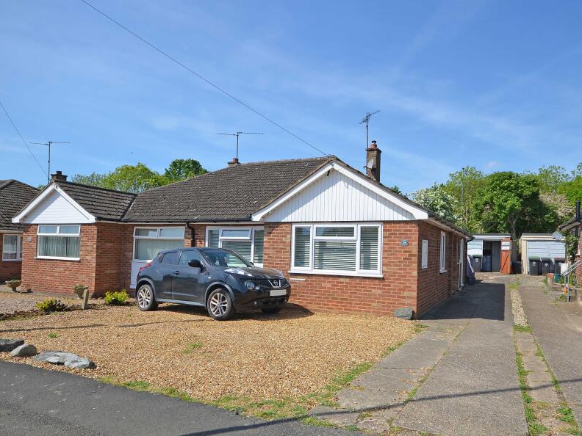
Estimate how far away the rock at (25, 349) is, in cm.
525.0
